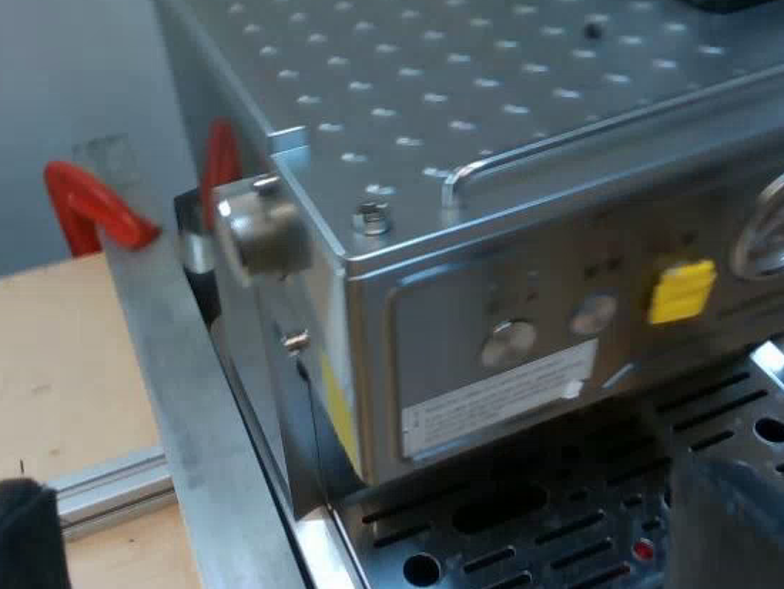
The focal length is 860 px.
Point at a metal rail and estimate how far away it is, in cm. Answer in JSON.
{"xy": [184, 408], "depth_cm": 53.4}
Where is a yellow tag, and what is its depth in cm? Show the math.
Position in the image: (682, 290)
Edges: (651, 299), (713, 286)
Apparent span = sqrt((713 - 651)^2 + (299 - 286)^2) = 63 px
Physical span ≈ 1.9 cm
Depth = focal length * physical span / apparent span = 860 * 1.9 / 63 = 25.9 cm
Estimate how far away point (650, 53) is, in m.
0.270
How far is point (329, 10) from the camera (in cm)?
30.7
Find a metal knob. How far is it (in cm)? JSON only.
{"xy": [260, 233], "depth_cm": 28.7}
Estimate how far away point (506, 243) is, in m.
0.231
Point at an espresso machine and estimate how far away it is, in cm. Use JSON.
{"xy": [476, 107], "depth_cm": 26.0}
